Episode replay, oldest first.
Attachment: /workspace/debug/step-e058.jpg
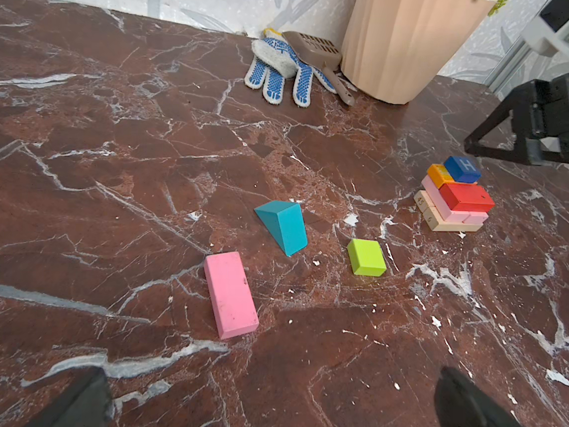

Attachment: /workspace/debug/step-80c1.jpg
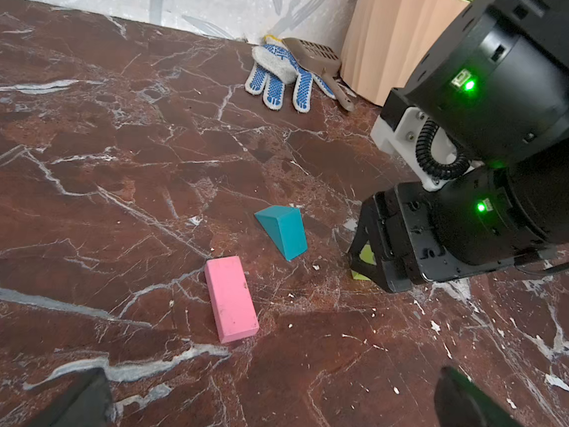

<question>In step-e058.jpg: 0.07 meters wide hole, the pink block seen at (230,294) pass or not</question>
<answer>yes</answer>
